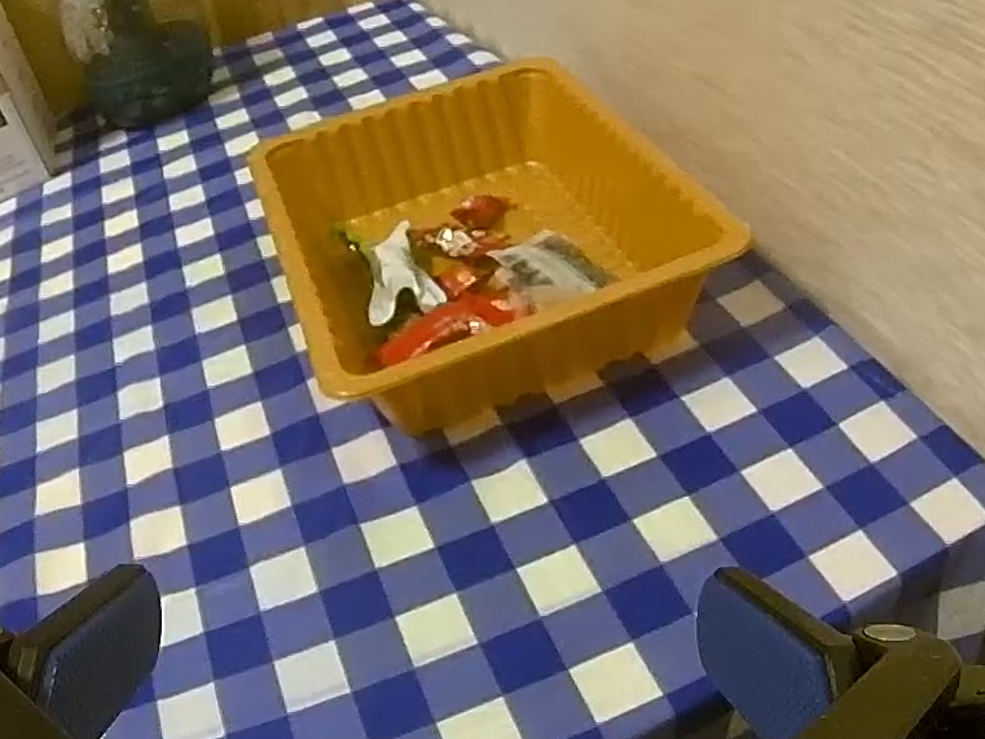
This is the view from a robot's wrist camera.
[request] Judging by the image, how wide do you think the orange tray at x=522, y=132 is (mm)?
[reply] Approx. 213 mm.
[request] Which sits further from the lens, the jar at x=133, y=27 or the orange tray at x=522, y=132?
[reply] The jar.
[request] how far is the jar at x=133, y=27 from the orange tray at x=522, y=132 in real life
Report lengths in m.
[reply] Approx. 0.372 m.
